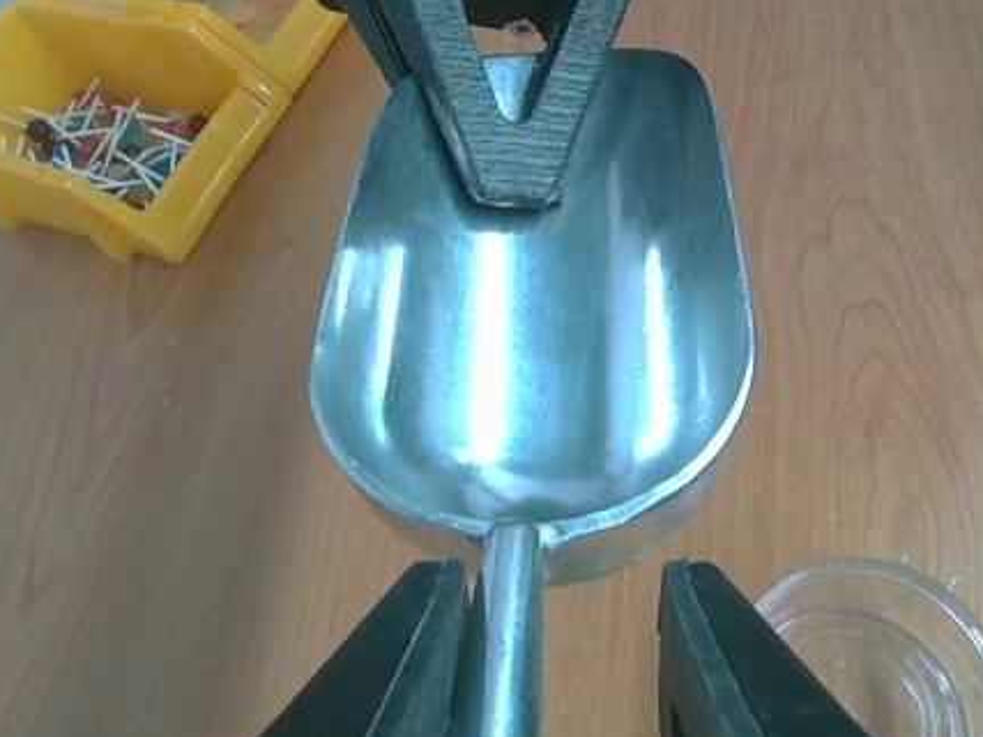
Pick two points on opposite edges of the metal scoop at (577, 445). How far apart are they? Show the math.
Real size ≈ 4.9 cm
Opposite edges: (351, 477), (736, 423)
Size in the image = √((736 - 351)² + (477 - 423)²) = 389 px
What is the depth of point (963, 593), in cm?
33.6
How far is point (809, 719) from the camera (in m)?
0.061
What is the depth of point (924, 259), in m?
0.421
